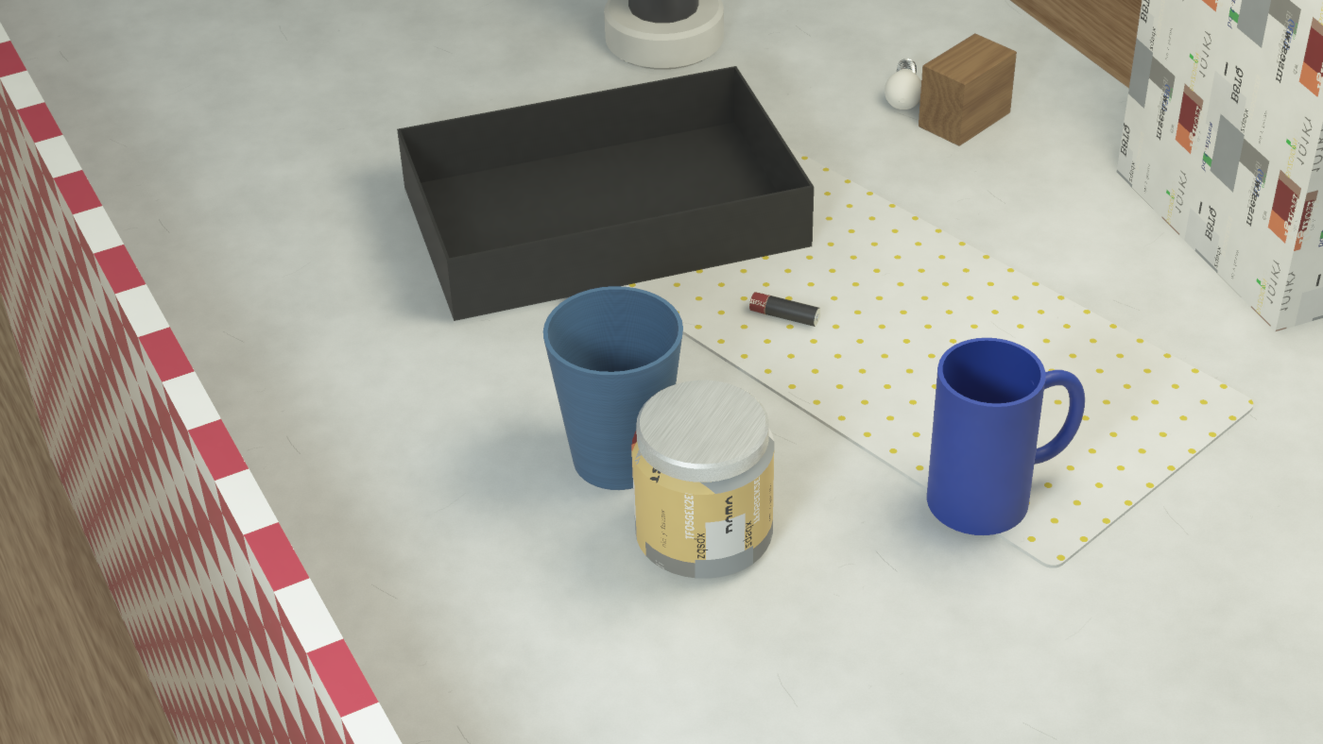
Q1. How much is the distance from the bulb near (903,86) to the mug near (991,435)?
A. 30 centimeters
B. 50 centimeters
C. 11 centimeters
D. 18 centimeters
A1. B. 50 centimeters

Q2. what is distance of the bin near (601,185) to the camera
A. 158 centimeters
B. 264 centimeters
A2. A. 158 centimeters

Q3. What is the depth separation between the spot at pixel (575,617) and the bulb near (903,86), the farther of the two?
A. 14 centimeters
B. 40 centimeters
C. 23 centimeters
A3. B. 40 centimeters

